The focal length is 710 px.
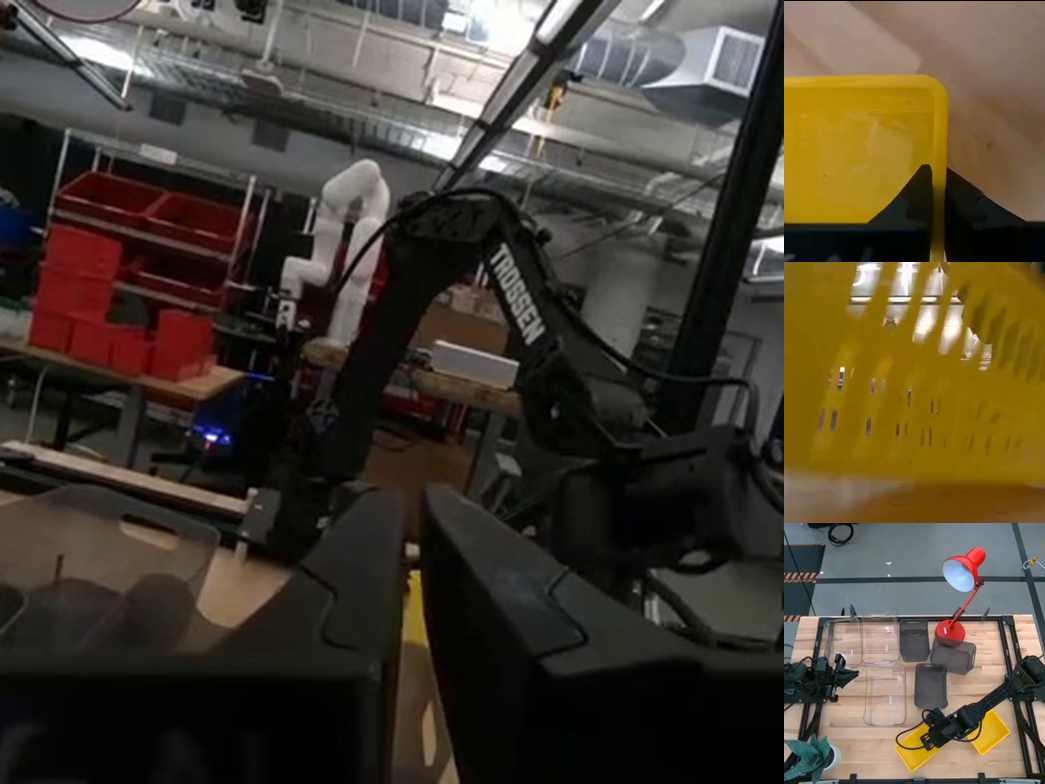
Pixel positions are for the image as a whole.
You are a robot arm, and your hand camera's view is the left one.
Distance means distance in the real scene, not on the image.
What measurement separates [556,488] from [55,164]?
500.4cm

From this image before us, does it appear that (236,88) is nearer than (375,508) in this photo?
No

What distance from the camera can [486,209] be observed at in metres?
0.591

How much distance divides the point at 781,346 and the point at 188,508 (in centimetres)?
503.7

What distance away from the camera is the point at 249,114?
190.77 inches

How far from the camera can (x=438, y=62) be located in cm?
414.8

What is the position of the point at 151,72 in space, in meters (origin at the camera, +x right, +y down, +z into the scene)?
(-1.641, -2.171, 4.714)

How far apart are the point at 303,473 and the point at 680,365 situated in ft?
1.349

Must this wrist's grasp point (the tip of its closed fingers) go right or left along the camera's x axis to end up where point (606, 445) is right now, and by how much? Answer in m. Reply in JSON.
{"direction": "right", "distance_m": 0.128}

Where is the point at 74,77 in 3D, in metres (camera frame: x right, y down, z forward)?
(-2.151, -2.134, 4.662)

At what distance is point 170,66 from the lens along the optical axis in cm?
467.4

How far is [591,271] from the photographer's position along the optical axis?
4950 mm

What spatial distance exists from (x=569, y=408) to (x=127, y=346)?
185.3cm

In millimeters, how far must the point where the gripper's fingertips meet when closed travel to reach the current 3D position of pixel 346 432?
617

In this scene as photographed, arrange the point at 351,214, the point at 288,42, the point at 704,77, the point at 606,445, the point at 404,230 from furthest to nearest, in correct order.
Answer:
the point at 288,42, the point at 704,77, the point at 351,214, the point at 404,230, the point at 606,445

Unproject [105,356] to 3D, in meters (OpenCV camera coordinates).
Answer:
(-0.858, -0.107, 2.065)

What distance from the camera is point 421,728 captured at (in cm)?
50.2

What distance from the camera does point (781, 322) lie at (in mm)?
4919

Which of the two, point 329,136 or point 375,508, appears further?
point 329,136

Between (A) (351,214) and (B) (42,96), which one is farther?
(B) (42,96)

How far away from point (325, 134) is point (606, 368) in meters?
4.793

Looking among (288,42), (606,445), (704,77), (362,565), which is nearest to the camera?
(362,565)

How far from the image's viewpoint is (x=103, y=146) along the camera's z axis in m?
4.727

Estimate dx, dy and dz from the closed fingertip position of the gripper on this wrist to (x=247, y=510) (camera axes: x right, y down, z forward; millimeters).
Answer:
(-170, 115, 685)

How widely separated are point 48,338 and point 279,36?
285.0 cm

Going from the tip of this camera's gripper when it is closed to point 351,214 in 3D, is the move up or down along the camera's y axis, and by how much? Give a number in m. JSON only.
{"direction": "up", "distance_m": 0.551}

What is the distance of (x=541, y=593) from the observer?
0.071 metres
